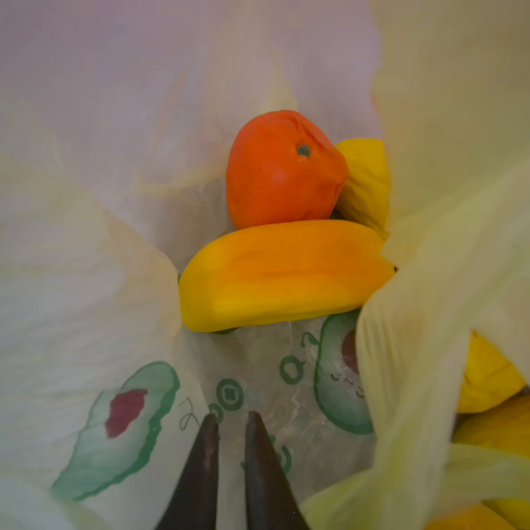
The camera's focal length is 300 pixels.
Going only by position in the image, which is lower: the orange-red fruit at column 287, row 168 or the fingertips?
The fingertips
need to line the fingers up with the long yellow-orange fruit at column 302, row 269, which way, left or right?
right
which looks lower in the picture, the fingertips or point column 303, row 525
Point column 303, row 525
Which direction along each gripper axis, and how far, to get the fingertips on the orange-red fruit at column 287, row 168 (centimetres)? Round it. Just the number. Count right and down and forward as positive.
(+3, -6, +10)
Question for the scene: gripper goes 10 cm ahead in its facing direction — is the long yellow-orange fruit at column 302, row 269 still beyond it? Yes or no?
No
